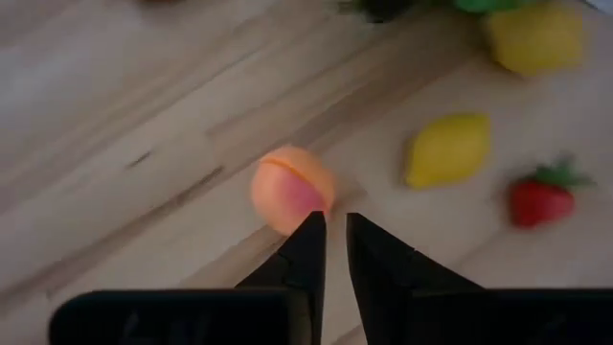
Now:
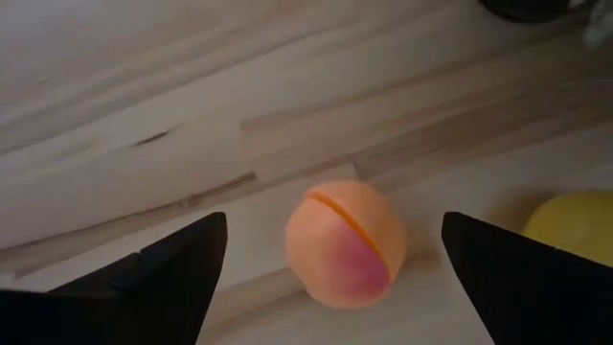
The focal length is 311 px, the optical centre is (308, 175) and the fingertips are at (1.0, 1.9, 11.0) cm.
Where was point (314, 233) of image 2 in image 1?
[268, 184]
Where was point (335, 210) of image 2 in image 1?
[278, 166]
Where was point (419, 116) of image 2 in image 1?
[329, 97]
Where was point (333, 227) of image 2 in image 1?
[279, 176]
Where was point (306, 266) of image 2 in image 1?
[270, 211]
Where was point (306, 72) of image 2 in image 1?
[245, 84]
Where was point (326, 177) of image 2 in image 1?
[273, 155]
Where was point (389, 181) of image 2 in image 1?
[318, 147]
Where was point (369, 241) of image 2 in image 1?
[304, 178]
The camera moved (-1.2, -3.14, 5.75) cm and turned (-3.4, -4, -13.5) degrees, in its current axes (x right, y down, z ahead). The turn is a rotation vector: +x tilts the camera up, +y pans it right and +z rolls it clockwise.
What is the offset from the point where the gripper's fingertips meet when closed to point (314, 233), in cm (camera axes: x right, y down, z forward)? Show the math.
In image 1: (268, 184)
Lens distortion: small
Without the rotation = (268, 184) rotated by (3.4, 4, 13.5) degrees = (291, 159)
Parallax in y = 159 - 233 = -74 px
Pixels from centre = 159 - 175 = -16 px
Depth = (focal length * move down - pixels from centre * move ahead) / parallax = (311 * (-3.14) - (-16) * 5.75) / (-74) = (-976.54 - (-92)) / (-74) = -884.54 / (-74) = 12.0 cm
Right of the camera = (x - centre x) * depth / focal length = (314 - 308) * 12.0 / 311 = 0.2 cm
Down from the camera = (y - centre y) * depth / focal length = (233 - 175) * 12.0 / 311 = 2.2 cm
Offset = (right, down, depth) - fingertips = (0.2, 2.2, 12.0) - (1.0, 1.9, 11.0) = (-0.8, 0.3, 1.0) cm
Between the fingers? maybe
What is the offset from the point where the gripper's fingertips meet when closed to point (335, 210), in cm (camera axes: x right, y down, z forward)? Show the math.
In image 1: (278, 166)
Lens distortion: small
Without the rotation = (278, 166) rotated by (3.4, 4, 13.5) degrees = (305, 143)
Parallax in y = 143 - 210 = -67 px
Pixels from centre = 143 - 175 = -32 px
Depth = (focal length * move down - pixels from centre * move ahead) / parallax = (311 * (-3.14) - (-32) * 5.75) / (-67) = (-976.54 - (-184)) / (-67) = -792.54 / (-67) = 11.8 cm
Right of the camera = (x - centre x) * depth / focal length = (335 - 308) * 11.8 / 311 = 1.0 cm
Down from the camera = (y - centre y) * depth / focal length = (210 - 175) * 11.8 / 311 = 1.3 cm
Offset = (right, down, depth) - fingertips = (1.0, 1.3, 11.8) - (1.0, 1.9, 11.0) = (0.0, -0.6, 0.8) cm
Between the fingers? maybe
